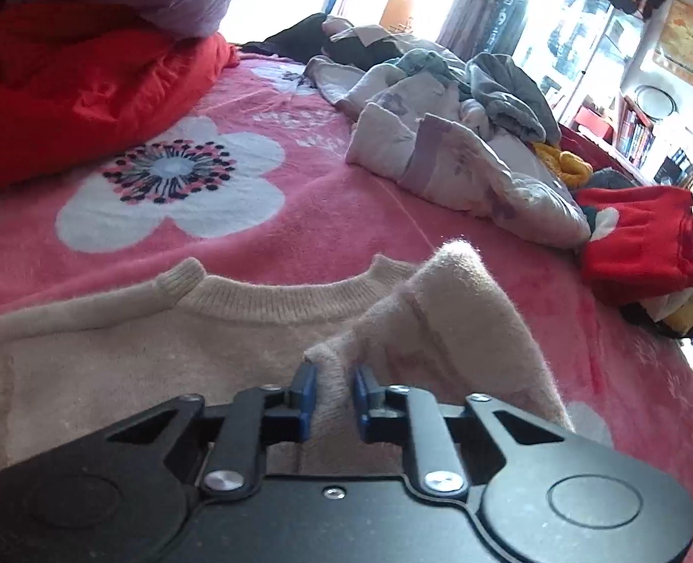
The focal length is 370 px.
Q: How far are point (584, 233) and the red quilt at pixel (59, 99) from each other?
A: 0.520 m.
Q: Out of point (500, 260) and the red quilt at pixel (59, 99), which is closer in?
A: The red quilt at pixel (59, 99).
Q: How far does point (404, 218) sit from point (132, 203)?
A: 0.224 m.
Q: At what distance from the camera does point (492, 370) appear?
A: 0.159 m.
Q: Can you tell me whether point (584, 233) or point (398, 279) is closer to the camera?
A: Point (398, 279).
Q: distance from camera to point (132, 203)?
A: 0.232 m.
